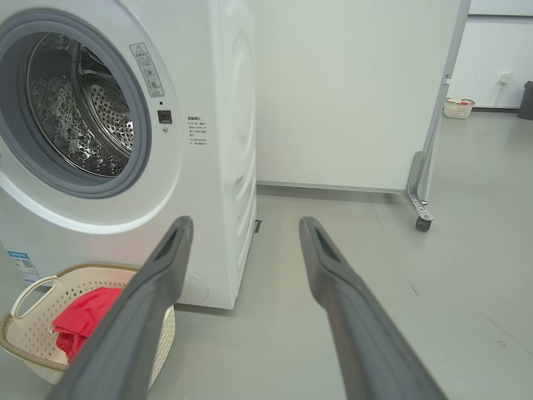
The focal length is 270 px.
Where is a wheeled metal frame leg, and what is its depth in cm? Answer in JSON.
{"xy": [419, 204], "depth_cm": 94.5}
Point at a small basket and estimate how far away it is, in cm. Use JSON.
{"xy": [26, 336], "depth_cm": 50.2}
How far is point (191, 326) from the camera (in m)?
0.627
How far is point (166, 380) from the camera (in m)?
0.519
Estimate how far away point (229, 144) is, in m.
0.497
